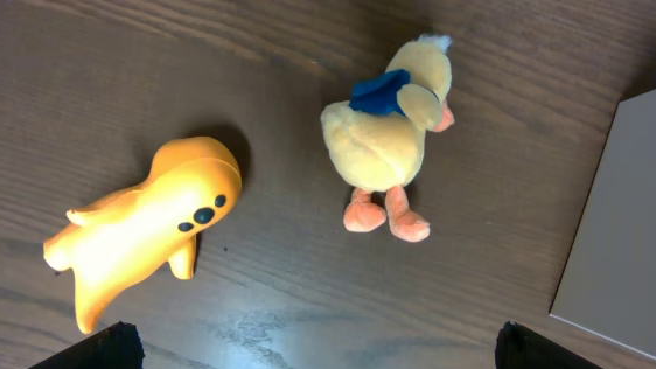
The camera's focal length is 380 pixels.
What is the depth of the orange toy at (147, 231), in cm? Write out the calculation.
Actual size ~ 12.9 cm
Opposite edges: (74, 282), (238, 169)
Size in pixels = sqrt((238 - 74)**2 + (282 - 169)**2) = 199 px
Distance = focal length * actual size / size in pixels = 380 * 12.9 / 199 = 24.6 cm
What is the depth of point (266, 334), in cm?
30.5
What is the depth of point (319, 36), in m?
0.31
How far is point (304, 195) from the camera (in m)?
0.31
